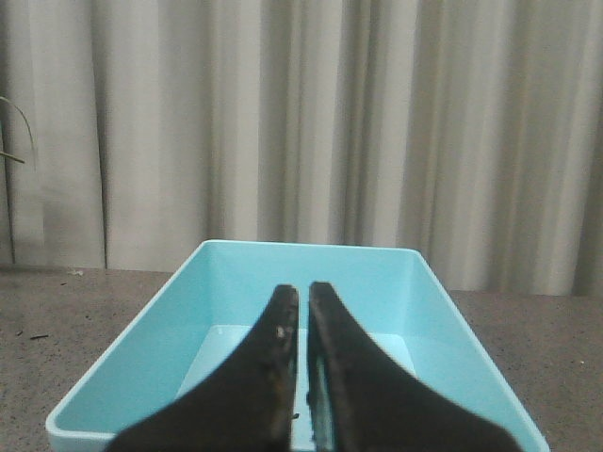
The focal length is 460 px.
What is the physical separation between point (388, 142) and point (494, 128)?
0.470 feet

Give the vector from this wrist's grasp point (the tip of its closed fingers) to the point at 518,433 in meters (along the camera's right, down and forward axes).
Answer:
(0.111, 0.082, 0.123)

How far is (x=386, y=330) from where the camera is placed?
524mm

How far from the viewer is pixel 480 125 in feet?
2.129

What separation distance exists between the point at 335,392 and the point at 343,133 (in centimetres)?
61.1

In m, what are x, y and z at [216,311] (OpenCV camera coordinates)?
(-0.097, 0.117, 0.525)

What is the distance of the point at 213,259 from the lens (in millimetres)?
515

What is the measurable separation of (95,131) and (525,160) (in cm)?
61.4

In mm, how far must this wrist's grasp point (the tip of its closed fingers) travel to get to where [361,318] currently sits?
422

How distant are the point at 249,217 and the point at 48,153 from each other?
11.59 inches

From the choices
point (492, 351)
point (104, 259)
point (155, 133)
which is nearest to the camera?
point (492, 351)

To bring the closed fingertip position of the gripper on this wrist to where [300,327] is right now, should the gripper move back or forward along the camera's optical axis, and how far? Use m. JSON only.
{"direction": "back", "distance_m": 0.022}

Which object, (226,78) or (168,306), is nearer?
(168,306)

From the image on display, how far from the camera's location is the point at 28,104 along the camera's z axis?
25.95 inches

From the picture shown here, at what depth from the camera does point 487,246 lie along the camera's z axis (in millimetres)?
676

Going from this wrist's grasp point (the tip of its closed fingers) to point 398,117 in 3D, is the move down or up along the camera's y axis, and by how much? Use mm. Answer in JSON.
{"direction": "up", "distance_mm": 159}

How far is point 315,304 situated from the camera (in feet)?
0.321

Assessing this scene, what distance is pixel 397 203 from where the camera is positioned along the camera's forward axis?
666mm

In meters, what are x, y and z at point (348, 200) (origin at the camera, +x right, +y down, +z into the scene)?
(0.069, -0.011, 0.695)

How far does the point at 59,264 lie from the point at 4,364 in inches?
10.67

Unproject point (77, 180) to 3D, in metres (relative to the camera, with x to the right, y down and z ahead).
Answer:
(-0.318, -0.038, 0.663)

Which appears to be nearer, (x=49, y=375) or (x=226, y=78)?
(x=49, y=375)

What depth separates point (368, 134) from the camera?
681 millimetres

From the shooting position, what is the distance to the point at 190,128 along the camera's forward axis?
655 mm

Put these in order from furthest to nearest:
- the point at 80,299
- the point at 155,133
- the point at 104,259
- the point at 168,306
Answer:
1. the point at 104,259
2. the point at 155,133
3. the point at 80,299
4. the point at 168,306

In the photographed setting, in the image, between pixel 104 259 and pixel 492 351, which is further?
pixel 104 259
